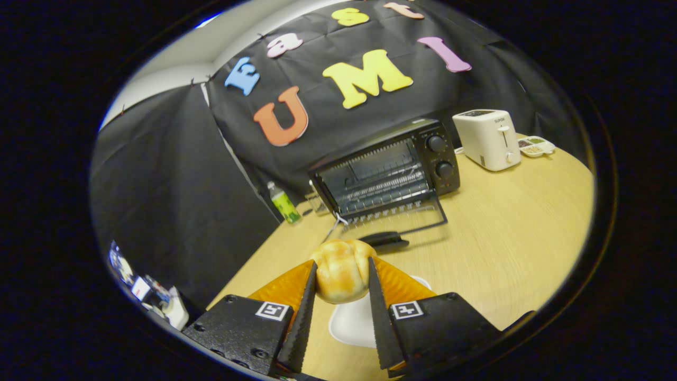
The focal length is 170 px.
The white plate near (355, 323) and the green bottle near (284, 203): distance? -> 517 millimetres
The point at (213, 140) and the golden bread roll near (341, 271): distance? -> 1081 millimetres
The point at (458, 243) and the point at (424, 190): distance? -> 175 millimetres
